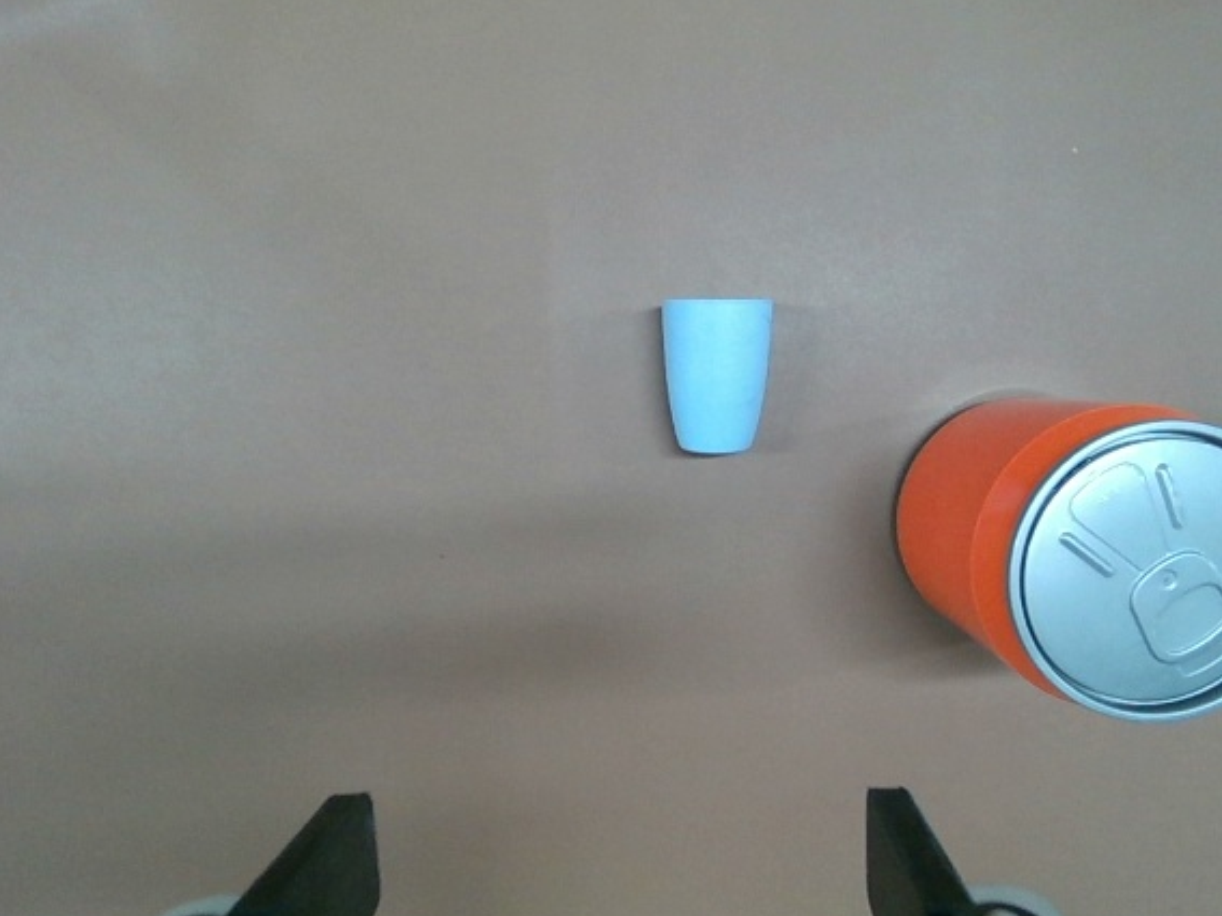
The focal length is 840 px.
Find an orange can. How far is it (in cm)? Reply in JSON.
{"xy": [1119, 548], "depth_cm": 44.2}
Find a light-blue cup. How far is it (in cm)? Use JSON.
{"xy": [718, 339], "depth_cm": 55.7}
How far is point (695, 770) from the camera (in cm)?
67.3
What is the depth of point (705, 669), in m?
0.662
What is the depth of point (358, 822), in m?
0.141
